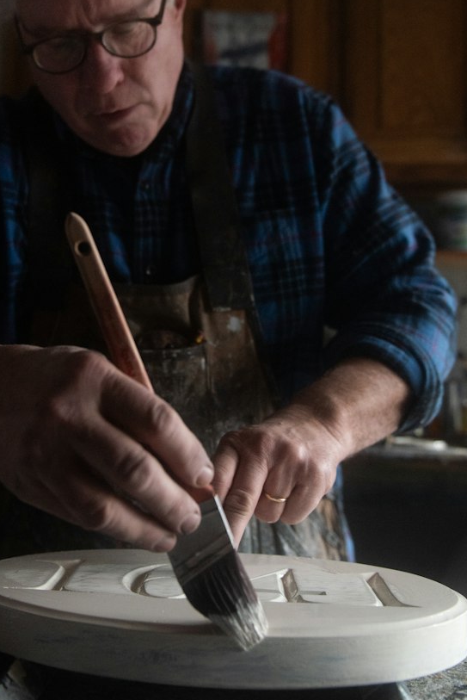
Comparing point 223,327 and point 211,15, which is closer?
point 223,327

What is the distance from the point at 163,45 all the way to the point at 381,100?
1.82 metres

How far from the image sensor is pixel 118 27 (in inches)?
47.0

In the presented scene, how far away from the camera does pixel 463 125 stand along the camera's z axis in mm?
2905

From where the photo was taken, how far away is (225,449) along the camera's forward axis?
920 millimetres

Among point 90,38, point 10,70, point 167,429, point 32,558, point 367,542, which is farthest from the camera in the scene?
point 10,70

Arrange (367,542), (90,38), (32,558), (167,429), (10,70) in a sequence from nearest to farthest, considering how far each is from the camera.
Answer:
1. (167,429)
2. (32,558)
3. (90,38)
4. (367,542)
5. (10,70)

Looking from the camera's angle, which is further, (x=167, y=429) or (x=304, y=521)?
(x=304, y=521)

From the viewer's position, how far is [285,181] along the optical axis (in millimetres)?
1358

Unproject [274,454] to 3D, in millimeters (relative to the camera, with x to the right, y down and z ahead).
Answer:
(41, 104, 933)

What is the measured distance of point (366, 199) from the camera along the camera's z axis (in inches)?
53.9

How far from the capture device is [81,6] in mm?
1164

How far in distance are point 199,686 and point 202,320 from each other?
648mm

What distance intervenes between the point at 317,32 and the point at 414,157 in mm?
527

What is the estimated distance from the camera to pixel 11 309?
4.30 ft

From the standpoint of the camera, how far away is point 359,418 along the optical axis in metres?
1.10

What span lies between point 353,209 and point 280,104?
20 centimetres

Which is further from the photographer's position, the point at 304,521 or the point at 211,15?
the point at 211,15

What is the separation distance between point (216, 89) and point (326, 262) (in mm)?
322

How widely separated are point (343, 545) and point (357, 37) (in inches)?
82.5

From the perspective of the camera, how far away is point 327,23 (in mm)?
2957

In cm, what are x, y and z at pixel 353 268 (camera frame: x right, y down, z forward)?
(18, -12, 136)

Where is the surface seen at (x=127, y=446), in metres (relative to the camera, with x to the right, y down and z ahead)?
(-0.08, 0.07, 0.69)
